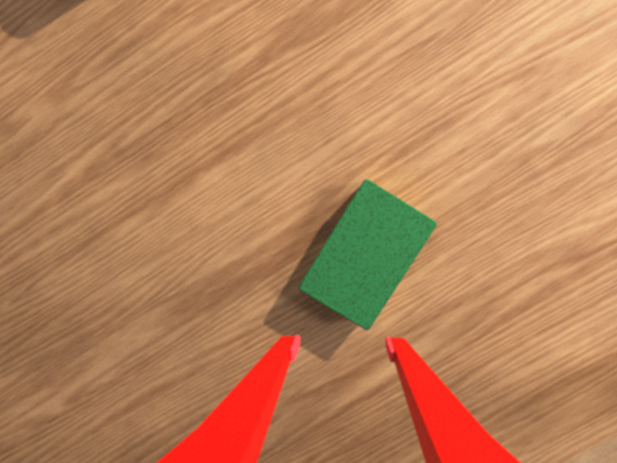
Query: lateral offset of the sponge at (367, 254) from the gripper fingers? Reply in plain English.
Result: It comes to 17 mm right.
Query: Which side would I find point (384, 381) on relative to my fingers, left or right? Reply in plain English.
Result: Point (384, 381)? right.
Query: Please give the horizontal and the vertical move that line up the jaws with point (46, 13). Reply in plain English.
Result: Roughly 223 mm left and 201 mm up.
